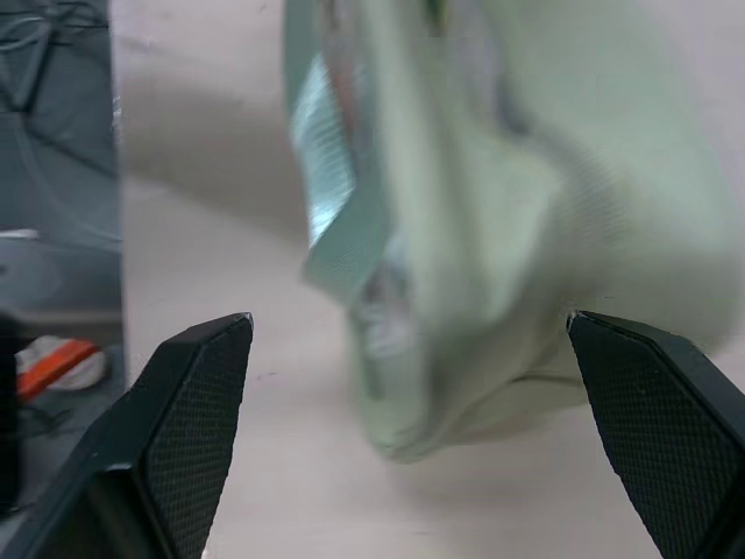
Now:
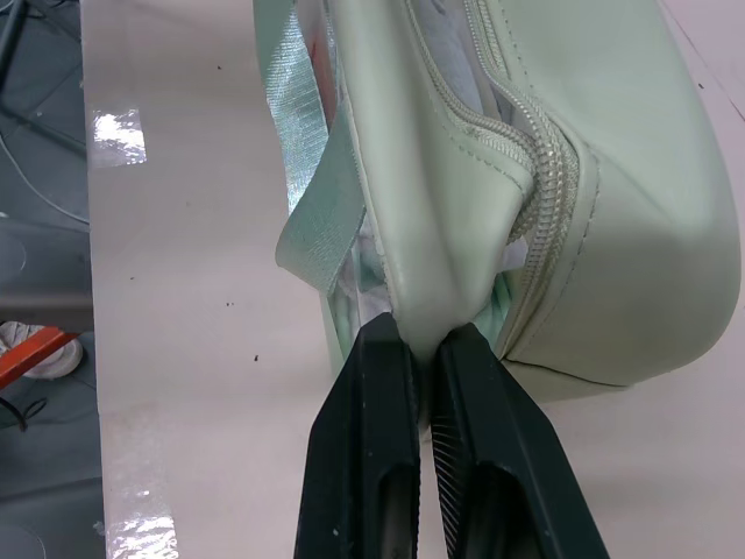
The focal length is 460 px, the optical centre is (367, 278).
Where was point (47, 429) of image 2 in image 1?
[72, 438]
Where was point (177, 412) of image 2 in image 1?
hidden
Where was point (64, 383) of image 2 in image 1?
[89, 394]
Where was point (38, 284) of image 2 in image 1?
[71, 302]
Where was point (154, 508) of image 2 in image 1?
hidden
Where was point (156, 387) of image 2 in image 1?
hidden
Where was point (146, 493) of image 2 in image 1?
hidden
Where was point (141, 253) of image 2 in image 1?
[169, 277]
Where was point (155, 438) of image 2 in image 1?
hidden
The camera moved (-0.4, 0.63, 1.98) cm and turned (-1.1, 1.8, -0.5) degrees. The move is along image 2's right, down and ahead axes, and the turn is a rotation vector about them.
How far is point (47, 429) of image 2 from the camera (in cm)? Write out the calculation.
In image 1: (72, 438)
Lens distortion: small
With the camera's turn undone = (72, 438) rotated by (1.1, -1.8, 0.5) degrees = (52, 429)
Shift in x = 52 - 47 = 5 px, too small to triangulate
Depth by eye ≈ 80.7 cm
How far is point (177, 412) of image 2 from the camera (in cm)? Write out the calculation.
In image 1: hidden, so can't triangulate
Depth by eye ≈ 20.4 cm
